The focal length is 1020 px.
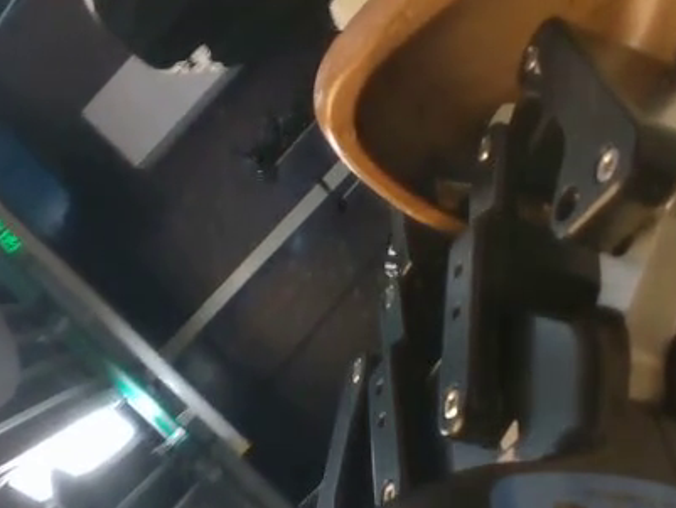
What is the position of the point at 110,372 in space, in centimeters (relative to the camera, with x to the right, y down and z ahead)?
(-91.3, 47.3, 407.9)

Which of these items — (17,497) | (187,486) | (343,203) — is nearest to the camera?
(17,497)

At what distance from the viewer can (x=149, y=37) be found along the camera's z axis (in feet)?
7.787

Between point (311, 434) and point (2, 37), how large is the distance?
7.599ft

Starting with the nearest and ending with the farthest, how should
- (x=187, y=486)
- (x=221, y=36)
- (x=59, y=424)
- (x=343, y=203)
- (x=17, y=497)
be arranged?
(x=221, y=36)
(x=17, y=497)
(x=59, y=424)
(x=187, y=486)
(x=343, y=203)

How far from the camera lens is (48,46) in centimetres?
479.9

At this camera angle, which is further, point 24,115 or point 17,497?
point 24,115

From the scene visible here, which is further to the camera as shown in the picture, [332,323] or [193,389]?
[332,323]

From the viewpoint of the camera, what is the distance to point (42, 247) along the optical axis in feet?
13.787

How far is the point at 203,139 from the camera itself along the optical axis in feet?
15.247

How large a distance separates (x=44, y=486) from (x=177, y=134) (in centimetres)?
200.9

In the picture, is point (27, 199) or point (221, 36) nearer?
point (221, 36)

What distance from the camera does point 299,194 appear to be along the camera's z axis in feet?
14.923

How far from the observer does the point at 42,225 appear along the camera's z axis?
14.039ft

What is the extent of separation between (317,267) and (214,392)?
28.49 inches

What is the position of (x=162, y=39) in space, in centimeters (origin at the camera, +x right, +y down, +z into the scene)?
(-40.1, -48.7, 238.0)

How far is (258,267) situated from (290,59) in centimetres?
92.8

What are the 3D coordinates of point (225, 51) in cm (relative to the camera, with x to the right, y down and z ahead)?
(-26.6, -47.4, 244.9)

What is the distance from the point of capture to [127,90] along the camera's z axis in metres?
4.735

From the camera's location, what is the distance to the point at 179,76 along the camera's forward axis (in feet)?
15.429

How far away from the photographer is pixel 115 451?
3735 mm

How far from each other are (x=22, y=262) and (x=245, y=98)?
1.210 metres

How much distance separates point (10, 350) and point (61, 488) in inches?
36.11
